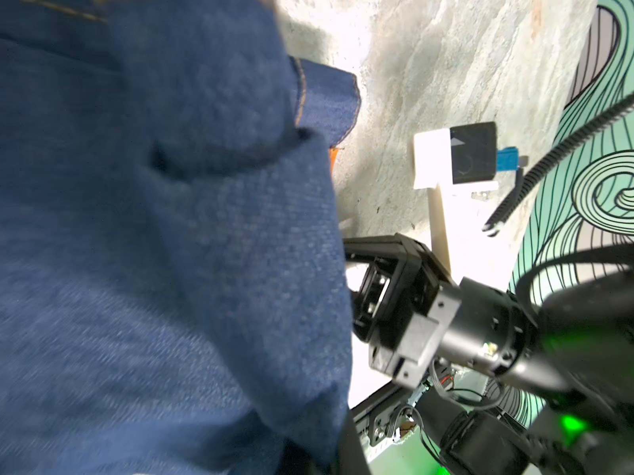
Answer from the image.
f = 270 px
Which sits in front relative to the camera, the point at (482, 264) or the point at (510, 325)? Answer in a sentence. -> That's the point at (510, 325).
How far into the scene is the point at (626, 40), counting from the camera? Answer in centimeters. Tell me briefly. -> Around 38.1 cm.
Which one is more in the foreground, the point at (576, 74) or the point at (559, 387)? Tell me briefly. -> The point at (559, 387), by the look of it.
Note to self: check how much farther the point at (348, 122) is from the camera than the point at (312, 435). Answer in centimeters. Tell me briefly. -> 6.5 cm.
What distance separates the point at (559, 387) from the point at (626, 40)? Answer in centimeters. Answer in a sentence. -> I get 50.6 cm.
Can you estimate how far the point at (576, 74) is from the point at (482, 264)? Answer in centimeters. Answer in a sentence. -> It comes to 30.4 cm.
